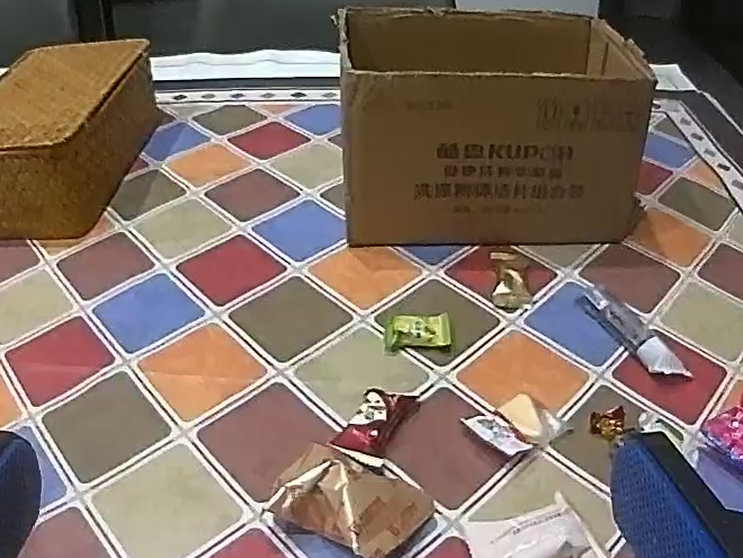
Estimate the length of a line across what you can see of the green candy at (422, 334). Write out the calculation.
Physical size ≈ 4.9 cm
Endpoints: (382, 334), (454, 334)
Apparent size = 454 − 382 = 72 px
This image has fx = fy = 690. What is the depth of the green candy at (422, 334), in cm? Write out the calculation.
Depth = focal length × physical size ÷ apparent size = 690 × 4.9 ÷ 72 = 47.0 cm
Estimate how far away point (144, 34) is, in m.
3.128
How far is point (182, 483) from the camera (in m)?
0.373
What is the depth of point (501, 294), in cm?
48.8
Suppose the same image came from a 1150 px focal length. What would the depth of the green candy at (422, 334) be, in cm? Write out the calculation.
Depth = focal length × physical size ÷ apparent size = 1150 × 4.9 ÷ 72 = 78.3 cm
